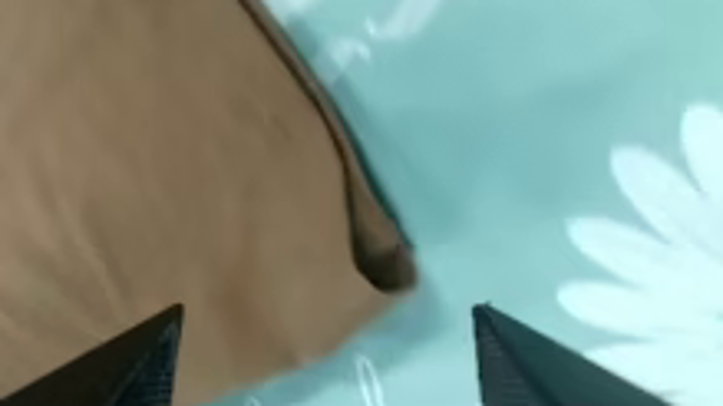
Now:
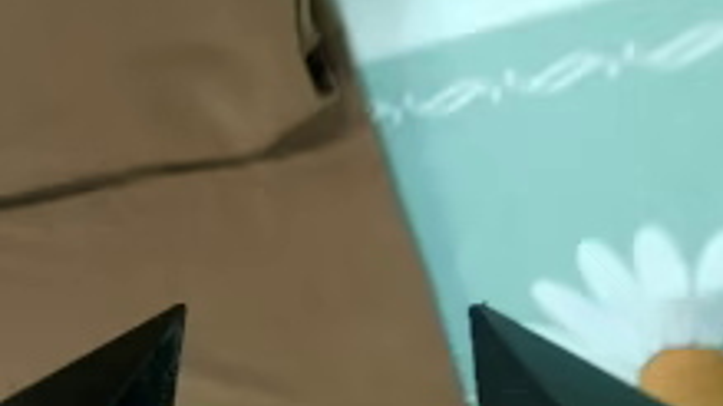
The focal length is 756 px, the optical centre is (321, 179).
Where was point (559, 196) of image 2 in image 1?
[592, 80]
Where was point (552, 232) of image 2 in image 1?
[597, 135]
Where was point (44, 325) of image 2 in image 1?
hidden
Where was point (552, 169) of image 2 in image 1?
[574, 45]
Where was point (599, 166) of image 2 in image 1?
[633, 20]
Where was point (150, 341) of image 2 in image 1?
on the gripper
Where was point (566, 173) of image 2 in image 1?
[592, 44]
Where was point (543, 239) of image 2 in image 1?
[587, 148]
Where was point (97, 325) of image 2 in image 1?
hidden
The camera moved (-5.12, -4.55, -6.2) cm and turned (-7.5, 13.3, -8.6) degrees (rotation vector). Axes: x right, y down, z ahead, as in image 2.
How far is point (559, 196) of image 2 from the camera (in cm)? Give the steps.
Match in image 1: (592, 80)
Lens distortion: small
Without the rotation = (592, 80) rotated by (7.5, -13.3, 8.6) degrees = (429, 13)
Parallax in y = 13 - 196 = -183 px
Pixels from centre = 13 - 179 = -166 px
Depth = (focal length * move down - pixels from centre * move ahead) / parallax = (756 * (-4.55) - (-166) * (-6.2)) / (-183) = (-3439.8 - 1029.2) / (-183) = -4469 / (-183) = 24.4 cm
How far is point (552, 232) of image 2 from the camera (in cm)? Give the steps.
Match in image 1: (597, 135)
Lens distortion: small
Without the rotation = (597, 135) rotated by (7.5, -13.3, 8.6) degrees = (424, 67)
Parallax in y = 67 - 232 = -165 px
Pixels from centre = 67 - 179 = -112 px
Depth = (focal length * move down - pixels from centre * move ahead) / parallax = (756 * (-4.55) - (-112) * (-6.2)) / (-165) = (-3439.8 - 694.4) / (-165) = -4134.2 / (-165) = 25.1 cm
